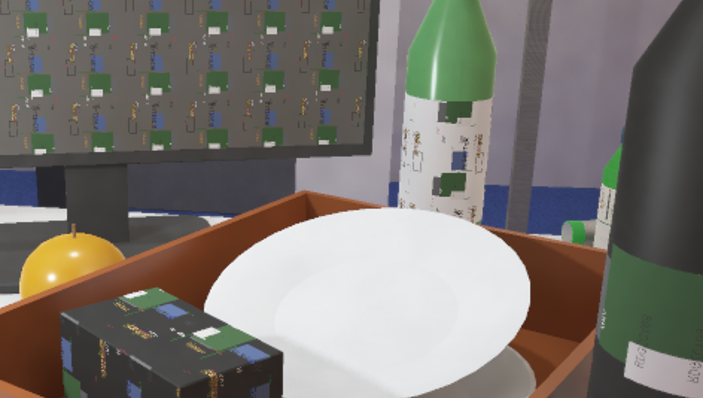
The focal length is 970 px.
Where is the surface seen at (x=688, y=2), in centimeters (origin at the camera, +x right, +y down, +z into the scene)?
(14.0, -8.1, 42.5)

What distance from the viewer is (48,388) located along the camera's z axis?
587 millimetres

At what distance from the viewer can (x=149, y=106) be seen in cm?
83.9

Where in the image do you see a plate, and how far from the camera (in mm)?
(376, 303), 661 mm

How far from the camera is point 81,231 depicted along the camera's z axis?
0.860 meters

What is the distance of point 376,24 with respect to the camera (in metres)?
0.879

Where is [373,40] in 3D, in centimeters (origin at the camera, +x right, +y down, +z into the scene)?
(1.8, -14.1, 88.2)

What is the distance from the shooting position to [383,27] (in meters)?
2.141

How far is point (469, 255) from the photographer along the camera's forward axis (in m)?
0.681

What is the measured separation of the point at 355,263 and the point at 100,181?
0.278m

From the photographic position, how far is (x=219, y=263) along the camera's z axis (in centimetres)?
72.6

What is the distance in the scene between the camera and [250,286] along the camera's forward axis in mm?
680

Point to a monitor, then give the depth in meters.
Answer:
(67, 42), 0.804 meters
